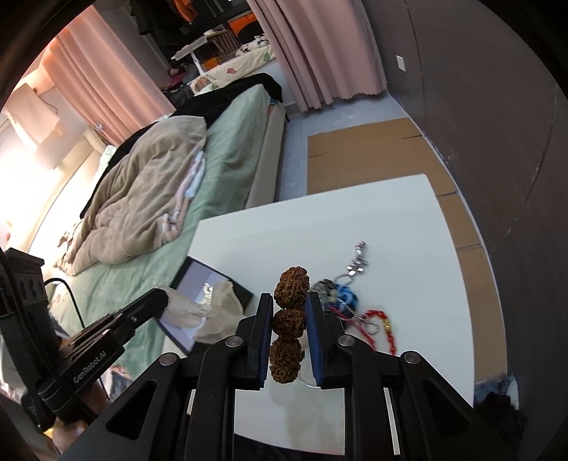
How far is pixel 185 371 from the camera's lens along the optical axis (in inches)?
2.45

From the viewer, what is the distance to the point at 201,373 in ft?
0.185

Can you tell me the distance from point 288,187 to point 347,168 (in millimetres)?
312

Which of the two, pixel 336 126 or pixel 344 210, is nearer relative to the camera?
pixel 344 210

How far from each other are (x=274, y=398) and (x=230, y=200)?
1.703 ft

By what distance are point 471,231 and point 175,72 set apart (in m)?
2.970

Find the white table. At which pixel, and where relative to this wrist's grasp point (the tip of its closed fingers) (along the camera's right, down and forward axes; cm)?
(390, 220), offset (13.8, -6.9, 14.0)

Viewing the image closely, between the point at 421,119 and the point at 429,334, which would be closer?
the point at 429,334

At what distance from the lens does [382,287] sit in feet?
0.756

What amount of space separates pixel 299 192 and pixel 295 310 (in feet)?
3.160

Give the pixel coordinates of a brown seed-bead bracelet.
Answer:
(289, 321)

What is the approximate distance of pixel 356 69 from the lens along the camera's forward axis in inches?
43.21

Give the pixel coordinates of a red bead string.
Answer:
[387, 331]

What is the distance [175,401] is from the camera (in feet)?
0.159

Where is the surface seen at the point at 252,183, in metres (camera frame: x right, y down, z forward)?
(-0.122, -0.218, 0.756)

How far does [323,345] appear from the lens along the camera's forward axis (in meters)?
0.073

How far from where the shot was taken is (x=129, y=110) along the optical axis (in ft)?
4.398

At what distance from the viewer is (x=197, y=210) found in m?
0.495

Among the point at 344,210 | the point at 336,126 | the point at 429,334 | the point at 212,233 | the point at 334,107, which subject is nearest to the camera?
the point at 429,334

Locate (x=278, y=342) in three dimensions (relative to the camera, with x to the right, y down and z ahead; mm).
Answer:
(-4, 55, 115)
